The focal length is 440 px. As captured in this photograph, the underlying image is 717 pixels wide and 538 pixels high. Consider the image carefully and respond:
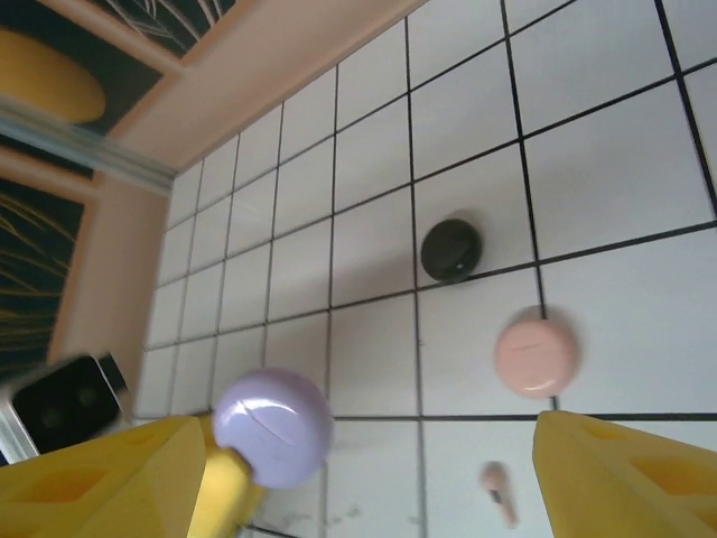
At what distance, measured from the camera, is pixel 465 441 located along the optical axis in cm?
30.3

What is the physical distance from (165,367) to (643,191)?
23.59 inches

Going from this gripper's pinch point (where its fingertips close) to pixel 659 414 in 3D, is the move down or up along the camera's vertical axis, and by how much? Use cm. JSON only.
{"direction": "down", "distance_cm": 4.1}

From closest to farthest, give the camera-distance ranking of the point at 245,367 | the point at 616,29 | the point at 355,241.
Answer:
the point at 616,29 < the point at 355,241 < the point at 245,367

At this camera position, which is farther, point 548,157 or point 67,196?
point 67,196

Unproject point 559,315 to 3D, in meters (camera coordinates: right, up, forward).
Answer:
(0.129, -0.027, 0.282)

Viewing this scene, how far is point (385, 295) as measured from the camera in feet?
1.26

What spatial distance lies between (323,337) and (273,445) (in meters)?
0.26

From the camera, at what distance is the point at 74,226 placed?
705 millimetres

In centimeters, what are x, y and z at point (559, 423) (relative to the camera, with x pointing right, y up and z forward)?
(3.8, -2.8, 8.3)

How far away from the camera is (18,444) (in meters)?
0.20

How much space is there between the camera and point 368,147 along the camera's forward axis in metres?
0.45

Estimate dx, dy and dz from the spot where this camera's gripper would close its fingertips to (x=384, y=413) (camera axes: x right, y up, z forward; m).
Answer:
(0.019, -0.077, 0.261)

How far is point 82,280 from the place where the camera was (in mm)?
695

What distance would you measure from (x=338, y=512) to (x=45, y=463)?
0.33 m

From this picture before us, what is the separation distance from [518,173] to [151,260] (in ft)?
2.14

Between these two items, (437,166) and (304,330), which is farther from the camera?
(304,330)

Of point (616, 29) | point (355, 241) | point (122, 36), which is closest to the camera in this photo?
point (616, 29)

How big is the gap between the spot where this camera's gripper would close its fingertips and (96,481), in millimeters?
49

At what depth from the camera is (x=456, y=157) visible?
14.55 inches

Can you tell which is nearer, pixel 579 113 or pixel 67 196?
pixel 579 113

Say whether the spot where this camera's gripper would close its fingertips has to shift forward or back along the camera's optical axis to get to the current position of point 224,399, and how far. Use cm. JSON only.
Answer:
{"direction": "forward", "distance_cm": 7.9}

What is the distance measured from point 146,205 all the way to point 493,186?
0.67 metres

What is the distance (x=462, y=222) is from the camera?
330 mm

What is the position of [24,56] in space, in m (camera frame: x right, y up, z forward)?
(-0.434, 0.282, 0.570)

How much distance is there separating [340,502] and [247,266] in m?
0.29

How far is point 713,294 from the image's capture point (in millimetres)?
232
